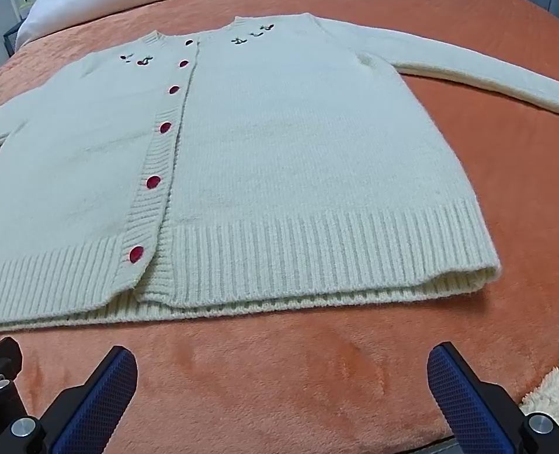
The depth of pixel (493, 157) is 29.5 cm.
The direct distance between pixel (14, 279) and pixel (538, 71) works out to 74.6 cm.
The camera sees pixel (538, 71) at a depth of 44.9 cm.
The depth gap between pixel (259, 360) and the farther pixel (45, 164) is 13.1 cm.
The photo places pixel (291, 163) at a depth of 28.5 cm.
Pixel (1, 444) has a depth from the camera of 5.2 cm.
